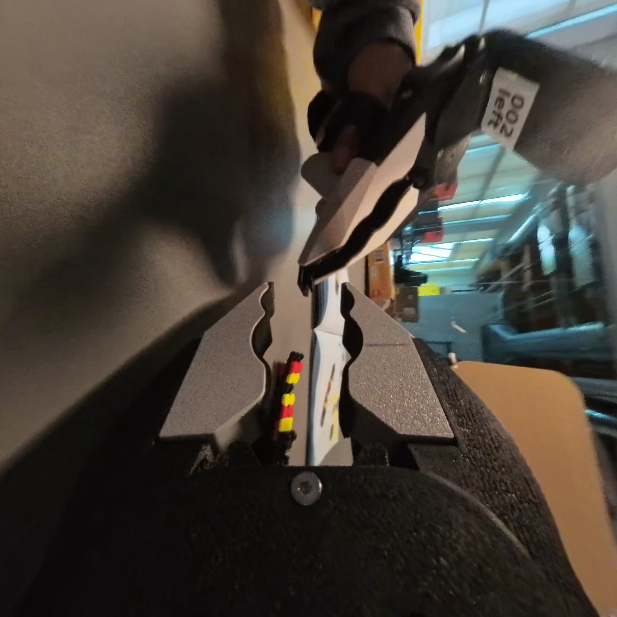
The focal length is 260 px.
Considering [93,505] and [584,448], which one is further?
[584,448]

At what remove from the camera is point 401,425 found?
6.5 cm

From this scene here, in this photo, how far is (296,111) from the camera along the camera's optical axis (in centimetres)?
22.6

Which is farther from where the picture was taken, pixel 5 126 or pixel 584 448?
pixel 584 448

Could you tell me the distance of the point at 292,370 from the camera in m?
0.18

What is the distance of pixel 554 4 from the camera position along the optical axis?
2.24m

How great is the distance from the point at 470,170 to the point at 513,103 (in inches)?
205.32

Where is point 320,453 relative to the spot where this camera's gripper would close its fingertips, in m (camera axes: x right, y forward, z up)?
(0.012, 0.113, -0.163)

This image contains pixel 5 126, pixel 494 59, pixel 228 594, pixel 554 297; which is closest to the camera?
pixel 228 594

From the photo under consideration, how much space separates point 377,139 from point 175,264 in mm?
116

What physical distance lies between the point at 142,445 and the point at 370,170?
14.5 cm

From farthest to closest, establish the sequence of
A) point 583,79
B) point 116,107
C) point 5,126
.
point 583,79, point 116,107, point 5,126

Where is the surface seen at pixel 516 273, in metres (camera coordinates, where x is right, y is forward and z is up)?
(3.941, 4.903, 0.660)

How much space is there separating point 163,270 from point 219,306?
0.116 ft

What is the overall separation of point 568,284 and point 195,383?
5.00m

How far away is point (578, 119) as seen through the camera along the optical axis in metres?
0.13

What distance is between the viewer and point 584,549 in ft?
1.28

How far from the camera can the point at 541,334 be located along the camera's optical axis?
13.531 ft

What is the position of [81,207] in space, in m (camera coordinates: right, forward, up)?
(-0.068, 0.077, 0.030)

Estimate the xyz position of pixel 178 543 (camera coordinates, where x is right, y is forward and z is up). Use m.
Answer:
(-0.022, 0.043, -0.039)

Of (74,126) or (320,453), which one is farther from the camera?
(320,453)

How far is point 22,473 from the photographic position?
6.5 cm

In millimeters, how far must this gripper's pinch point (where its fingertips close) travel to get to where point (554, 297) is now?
5112

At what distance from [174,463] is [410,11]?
266 mm

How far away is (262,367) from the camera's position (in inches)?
3.22

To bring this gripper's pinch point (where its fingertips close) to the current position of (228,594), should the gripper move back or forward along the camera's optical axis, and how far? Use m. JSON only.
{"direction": "back", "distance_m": 0.115}

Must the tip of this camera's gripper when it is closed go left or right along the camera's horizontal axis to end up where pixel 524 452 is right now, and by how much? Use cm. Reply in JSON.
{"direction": "right", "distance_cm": 36.4}
